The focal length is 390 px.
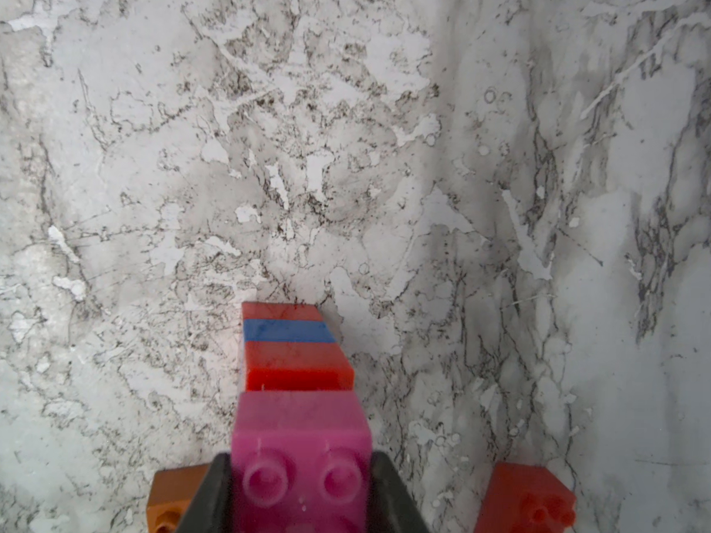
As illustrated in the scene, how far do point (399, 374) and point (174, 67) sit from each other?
0.506 ft

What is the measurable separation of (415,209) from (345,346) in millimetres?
65

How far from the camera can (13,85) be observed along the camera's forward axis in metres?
0.120

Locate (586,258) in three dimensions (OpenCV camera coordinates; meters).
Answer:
(0.111, -0.004, 0.211)

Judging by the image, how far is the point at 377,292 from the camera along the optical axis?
0.588 feet

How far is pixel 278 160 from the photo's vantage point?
0.505 feet

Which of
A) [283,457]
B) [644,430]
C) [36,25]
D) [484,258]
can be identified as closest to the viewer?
[283,457]

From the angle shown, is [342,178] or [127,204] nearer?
[127,204]

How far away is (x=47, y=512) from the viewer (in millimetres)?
151

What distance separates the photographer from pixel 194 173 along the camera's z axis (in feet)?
0.474

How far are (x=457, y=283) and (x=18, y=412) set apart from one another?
0.629 ft

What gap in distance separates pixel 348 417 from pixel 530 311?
0.145m

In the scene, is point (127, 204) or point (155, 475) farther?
point (155, 475)

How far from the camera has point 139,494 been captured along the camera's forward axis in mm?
162

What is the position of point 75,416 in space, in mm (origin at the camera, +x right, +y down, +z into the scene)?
(-114, 57, 147)

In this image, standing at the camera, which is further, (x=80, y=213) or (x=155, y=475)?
(x=155, y=475)

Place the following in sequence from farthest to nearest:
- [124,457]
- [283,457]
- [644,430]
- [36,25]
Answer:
[644,430], [124,457], [36,25], [283,457]

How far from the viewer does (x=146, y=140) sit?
13.7 cm

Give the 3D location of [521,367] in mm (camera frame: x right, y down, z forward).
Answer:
(81, 47, 212)

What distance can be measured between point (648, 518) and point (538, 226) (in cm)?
18.9

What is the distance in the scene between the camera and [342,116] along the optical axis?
159 millimetres

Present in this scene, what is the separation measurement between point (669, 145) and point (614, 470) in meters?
0.165

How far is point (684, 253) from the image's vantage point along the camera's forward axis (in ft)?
0.756
